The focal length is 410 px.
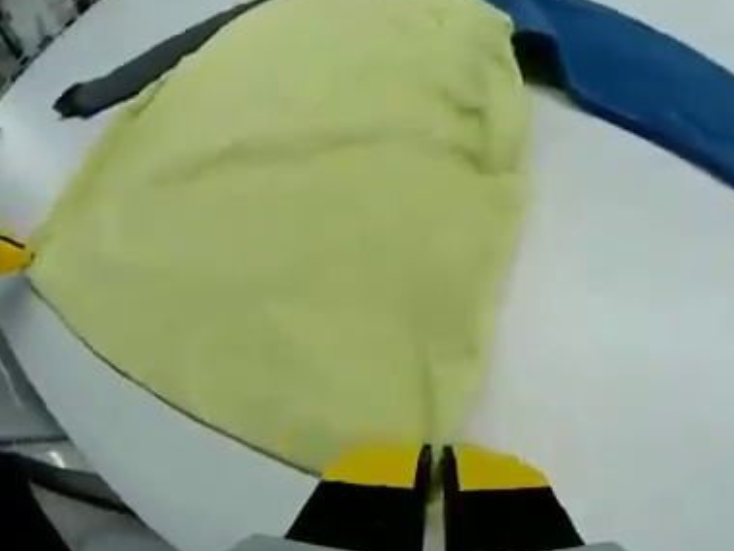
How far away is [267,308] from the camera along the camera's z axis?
16.3 centimetres

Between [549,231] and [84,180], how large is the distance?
0.335 meters

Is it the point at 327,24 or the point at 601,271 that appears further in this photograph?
the point at 327,24

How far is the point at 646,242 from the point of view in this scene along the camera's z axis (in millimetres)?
134

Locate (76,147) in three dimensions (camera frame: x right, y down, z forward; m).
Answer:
(-0.300, -0.120, 0.324)

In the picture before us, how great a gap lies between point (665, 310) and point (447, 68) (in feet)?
0.521

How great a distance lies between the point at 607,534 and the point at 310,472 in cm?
10.6

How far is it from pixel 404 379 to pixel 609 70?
0.199 metres

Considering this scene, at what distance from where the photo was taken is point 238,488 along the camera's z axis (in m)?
0.144

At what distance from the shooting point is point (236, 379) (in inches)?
6.11

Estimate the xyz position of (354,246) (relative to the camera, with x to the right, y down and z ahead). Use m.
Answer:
(-0.005, -0.012, 0.165)

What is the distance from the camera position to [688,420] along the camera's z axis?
10.4 cm

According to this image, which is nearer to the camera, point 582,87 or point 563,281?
point 563,281

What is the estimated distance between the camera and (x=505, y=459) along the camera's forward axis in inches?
3.60

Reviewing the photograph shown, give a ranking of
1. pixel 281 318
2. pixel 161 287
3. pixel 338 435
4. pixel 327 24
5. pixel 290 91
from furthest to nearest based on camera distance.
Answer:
pixel 327 24 → pixel 290 91 → pixel 161 287 → pixel 281 318 → pixel 338 435

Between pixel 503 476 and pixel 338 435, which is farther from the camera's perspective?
pixel 338 435

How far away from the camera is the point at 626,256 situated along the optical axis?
13.5 cm

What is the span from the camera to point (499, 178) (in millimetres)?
162

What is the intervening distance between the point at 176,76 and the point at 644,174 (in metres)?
0.336

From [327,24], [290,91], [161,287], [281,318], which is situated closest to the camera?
[281,318]

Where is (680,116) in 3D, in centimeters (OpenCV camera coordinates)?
(15.7, -8.0, 15.1)

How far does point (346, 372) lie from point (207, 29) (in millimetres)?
424

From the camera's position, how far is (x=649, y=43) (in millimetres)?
187
